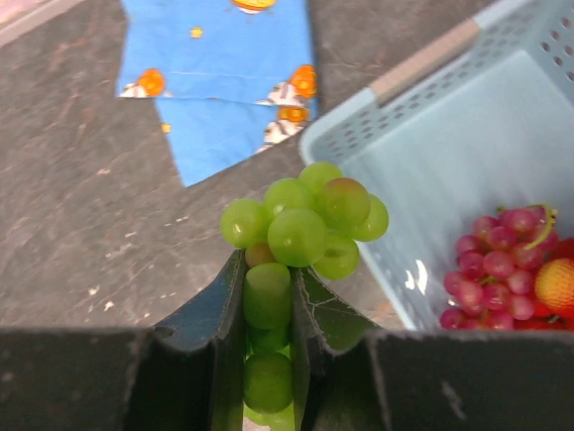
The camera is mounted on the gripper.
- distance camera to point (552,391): 3.2 cm
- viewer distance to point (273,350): 11.8 cm
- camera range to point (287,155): 37.1 cm
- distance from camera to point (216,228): 38.1 cm
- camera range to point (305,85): 35.1 cm
